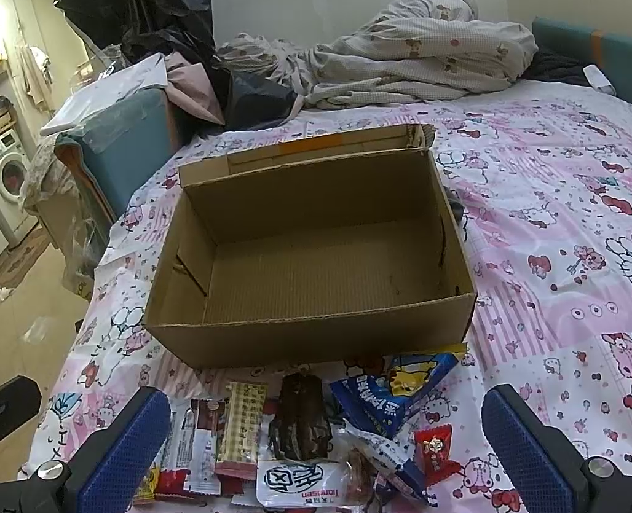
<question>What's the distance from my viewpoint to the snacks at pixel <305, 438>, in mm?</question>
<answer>Around 277 millimetres</answer>
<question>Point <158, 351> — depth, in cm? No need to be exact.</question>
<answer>Around 40 centimetres</answer>
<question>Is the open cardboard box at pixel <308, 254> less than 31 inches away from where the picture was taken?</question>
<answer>Yes</answer>
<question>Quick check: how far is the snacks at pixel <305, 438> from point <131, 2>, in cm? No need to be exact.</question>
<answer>Around 140 centimetres</answer>
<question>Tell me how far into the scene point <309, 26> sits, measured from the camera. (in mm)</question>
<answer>Around 1504 millimetres</answer>
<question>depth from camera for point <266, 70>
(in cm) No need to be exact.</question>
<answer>Around 120 centimetres</answer>
